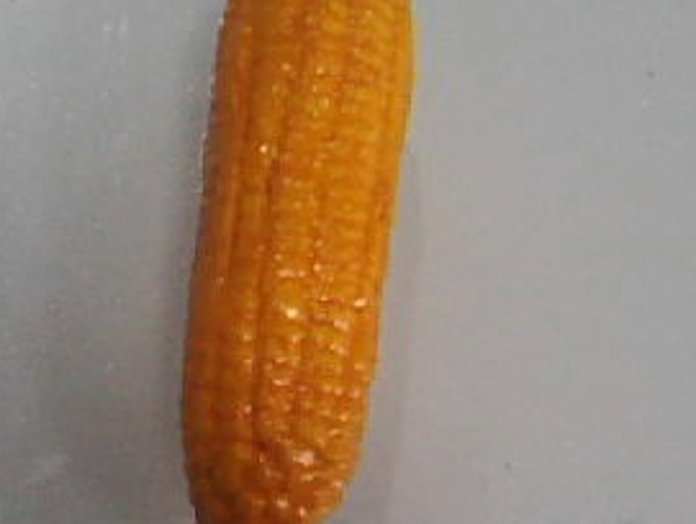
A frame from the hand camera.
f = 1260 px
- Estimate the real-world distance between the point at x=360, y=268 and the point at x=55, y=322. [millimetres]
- 72 millimetres
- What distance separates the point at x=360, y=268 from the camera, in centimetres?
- 25.3 centimetres
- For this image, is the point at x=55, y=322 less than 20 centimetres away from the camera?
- no
